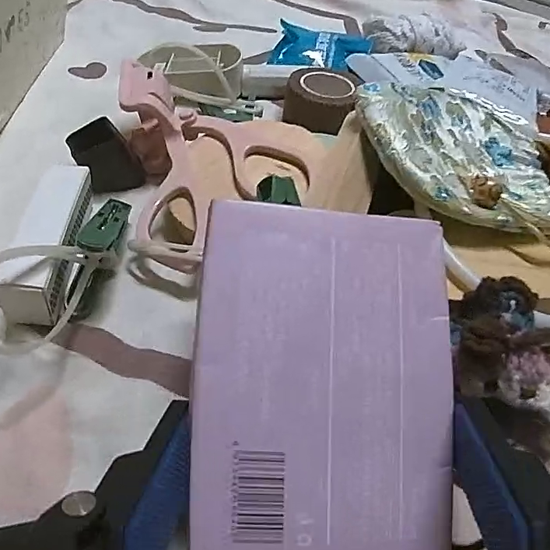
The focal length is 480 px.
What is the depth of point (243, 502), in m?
0.10
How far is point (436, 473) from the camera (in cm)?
11.1
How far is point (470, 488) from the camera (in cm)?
10.0
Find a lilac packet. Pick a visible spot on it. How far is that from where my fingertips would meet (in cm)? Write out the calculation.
Where the fingertips would meet: pixel (320, 413), depth ≈ 13.1 cm
Lilac packet: pixel (324, 345), depth ≈ 11.5 cm
Ahead = object depth − fingertip depth = 11.5 − 13.1 = -1.6 cm
Right of the fingertips ≈ 0.1 cm
Down from the fingertips ≈ -2.1 cm
Distance = √(ahead² + right² + down²) = √((-1.6)² + 0.1² + (-2.1)²) = 2.6 cm
